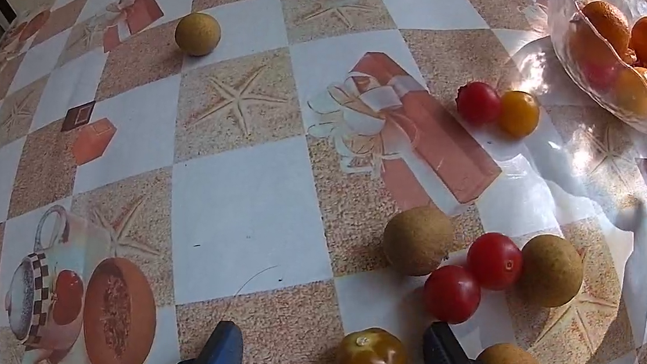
The true width of the round tan-brown fruit at column 419, row 234 is 1 in.
Of the bowl at column 590, row 61 and the yellow tomato at column 371, row 358, the lower depth value goes to the yellow tomato.
In this image, the depth of the round tan-brown fruit at column 419, row 234 is roughly 5 in.
